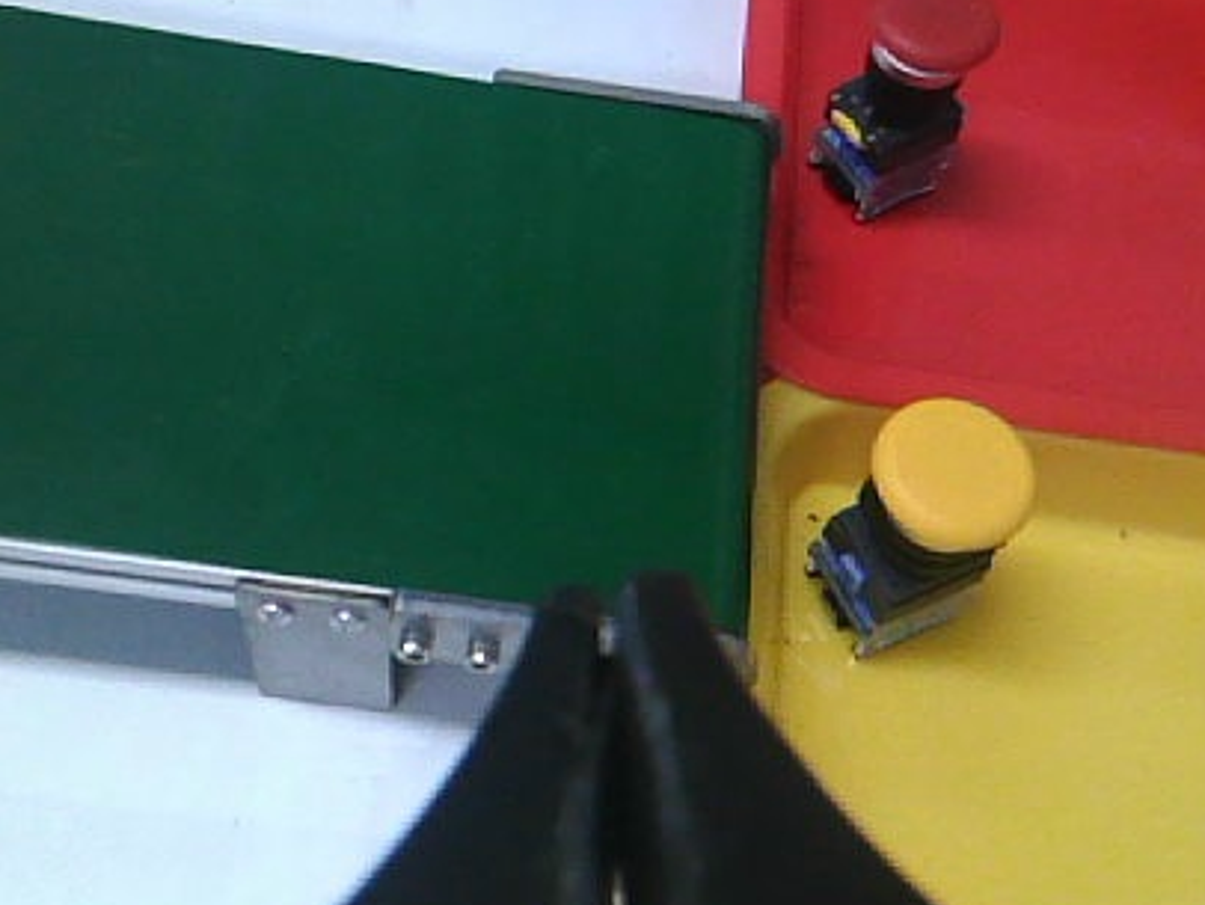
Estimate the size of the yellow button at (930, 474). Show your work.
Real size ≈ 3.6 cm
Edge pixels: (874, 474), (1034, 474)
Size in the image = 1034 - 874 = 160 px
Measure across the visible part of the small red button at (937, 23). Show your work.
Real size ≈ 3.4 cm
Edge pixels: (877, 23), (998, 23)
Size in the image = 998 - 877 = 121 px
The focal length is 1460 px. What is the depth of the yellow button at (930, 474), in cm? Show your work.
Depth = focal length × real size / size in the image = 1460 × 3.6 / 160 = 32.9 cm
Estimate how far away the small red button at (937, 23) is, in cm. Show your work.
Depth = focal length × real size / size in the image = 1460 × 3.4 / 121 = 41.0 cm
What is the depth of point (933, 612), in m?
0.375
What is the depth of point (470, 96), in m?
0.389
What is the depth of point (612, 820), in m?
0.088
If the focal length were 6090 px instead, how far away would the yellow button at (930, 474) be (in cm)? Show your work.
Depth = focal length × real size / size in the image = 6090 × 3.6 / 160 = 137.0 cm
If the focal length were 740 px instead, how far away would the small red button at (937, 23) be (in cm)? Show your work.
Depth = focal length × real size / size in the image = 740 × 3.4 / 121 = 20.8 cm
